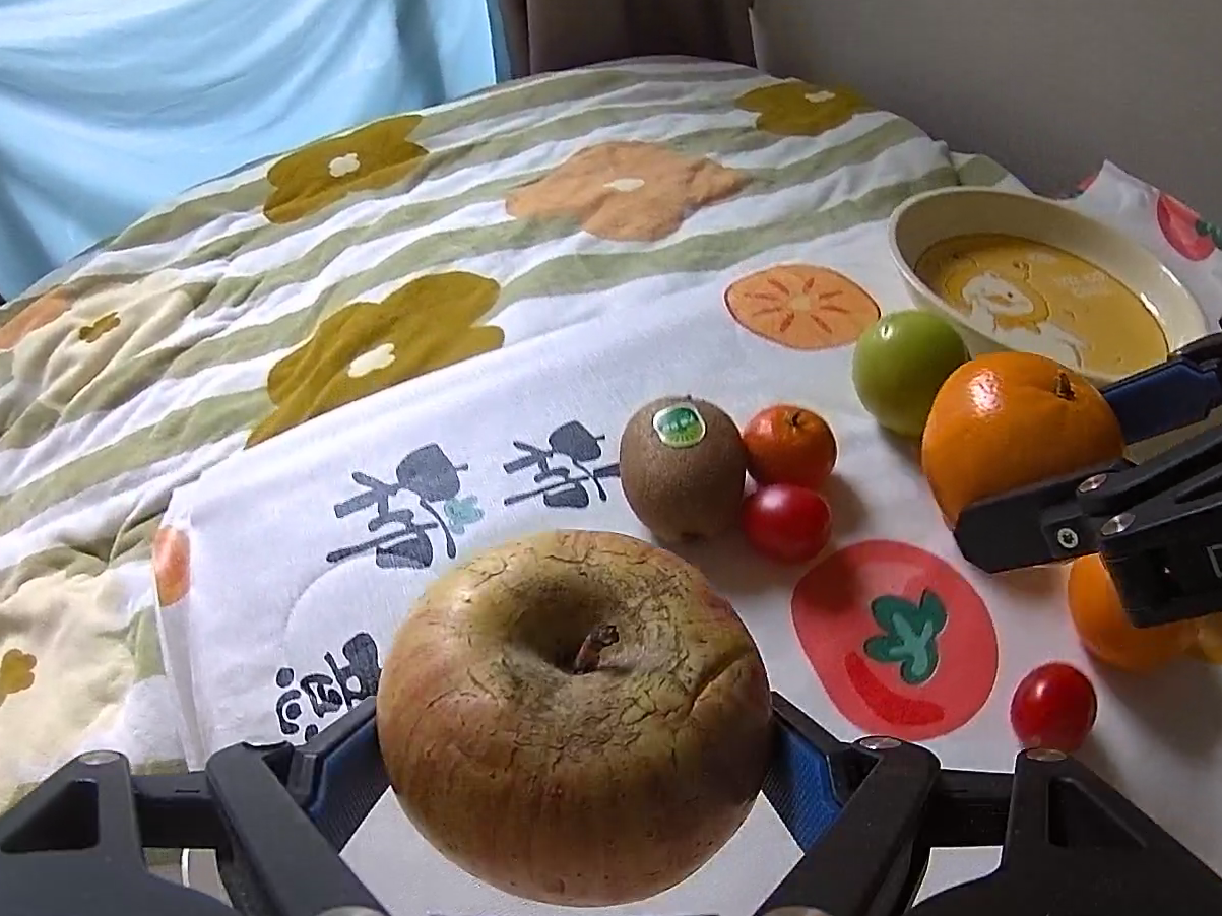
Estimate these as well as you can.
<question>After rotating the image 180 degrees, does the green apple at (904, 356) appear to the left of the wrinkled brownish apple at (577, 705)?</question>
<answer>Yes</answer>
<question>If a fog effect that thickens with distance were added to this image, which of the wrinkled brownish apple at (577, 705) or the green apple at (904, 356) would stay more clearly visible?</question>
<answer>The wrinkled brownish apple</answer>
<question>A hand sweeping in sideways from the left side of the frame would come level with which one first, the green apple at (904, 356) or the wrinkled brownish apple at (577, 705)?</question>
<answer>The wrinkled brownish apple</answer>
